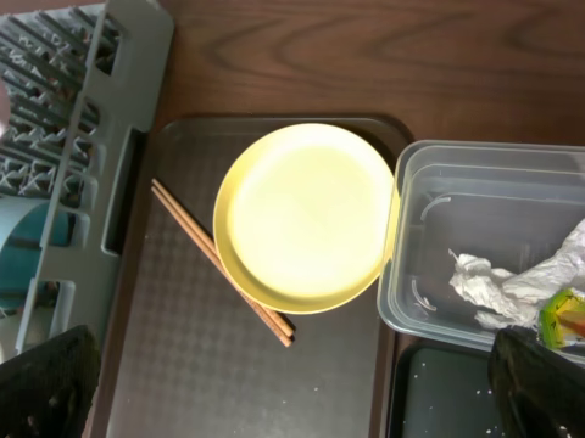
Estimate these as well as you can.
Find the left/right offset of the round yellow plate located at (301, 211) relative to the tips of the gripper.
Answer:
Something like 0.011 metres right.
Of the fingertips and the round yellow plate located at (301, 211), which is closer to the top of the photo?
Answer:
The round yellow plate located at (301, 211) is nearer the top of the photo than the fingertips.
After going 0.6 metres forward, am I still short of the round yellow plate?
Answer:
No.
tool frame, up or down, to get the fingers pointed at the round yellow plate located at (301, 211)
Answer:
Move down.
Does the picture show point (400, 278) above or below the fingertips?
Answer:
In the picture, point (400, 278) is above the fingertips.
